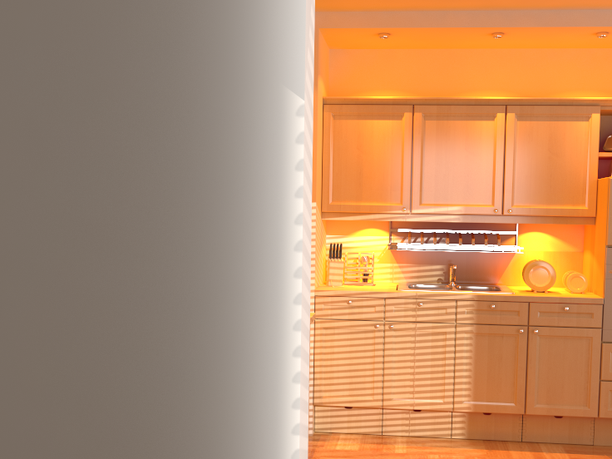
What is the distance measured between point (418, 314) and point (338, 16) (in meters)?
1.93

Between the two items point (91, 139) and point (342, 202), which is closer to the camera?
point (91, 139)

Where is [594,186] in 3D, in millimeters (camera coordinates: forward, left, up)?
(4707, -1862, 277)

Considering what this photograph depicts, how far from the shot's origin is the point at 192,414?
116cm

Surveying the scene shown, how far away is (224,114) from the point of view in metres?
1.14

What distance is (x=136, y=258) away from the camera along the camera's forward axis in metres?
1.17

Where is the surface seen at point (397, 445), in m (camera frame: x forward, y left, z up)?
(4.56, -0.58, -1.36)

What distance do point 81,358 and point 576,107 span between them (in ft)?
13.9

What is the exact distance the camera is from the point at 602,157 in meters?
4.81

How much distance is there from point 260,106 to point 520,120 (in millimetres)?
3956

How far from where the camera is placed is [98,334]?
118cm

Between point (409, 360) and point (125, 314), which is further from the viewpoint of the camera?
point (409, 360)

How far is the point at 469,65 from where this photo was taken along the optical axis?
5.13 meters

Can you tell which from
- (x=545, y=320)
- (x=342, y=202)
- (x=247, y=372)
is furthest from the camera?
(x=342, y=202)

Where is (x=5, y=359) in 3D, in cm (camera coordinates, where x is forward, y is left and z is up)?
(121, 48, -21)

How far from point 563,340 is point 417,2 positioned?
7.36ft

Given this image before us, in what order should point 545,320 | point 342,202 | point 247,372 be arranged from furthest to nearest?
point 342,202 → point 545,320 → point 247,372

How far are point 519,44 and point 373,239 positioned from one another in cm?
164

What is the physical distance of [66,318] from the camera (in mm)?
1189

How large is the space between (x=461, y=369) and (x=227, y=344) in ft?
12.1

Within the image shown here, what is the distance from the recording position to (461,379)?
460 centimetres

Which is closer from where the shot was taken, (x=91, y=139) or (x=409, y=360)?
(x=91, y=139)

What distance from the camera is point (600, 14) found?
442cm
